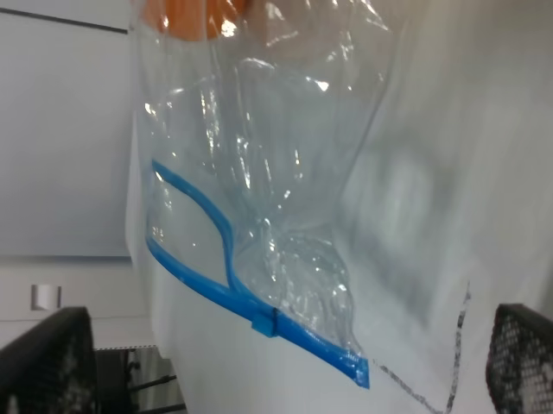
Estimate the distance between the camera and pixel column 391, row 17. In centimetres, please. The distance between the lens and pixel column 391, row 17 is 19.6 cm.
Of the two, pixel column 453, row 379 and the slider at column 263, row 323, which one is farther back? Given pixel column 453, row 379 and the slider at column 263, row 323, the farther one from the lens is the slider at column 263, row 323.
How far apart are pixel column 363, row 80 and the slider at column 263, row 323 in real space, point to point, in centimetres? The real-world distance between pixel column 363, row 80 and the slider at column 263, row 323 is approximately 10.5 cm.
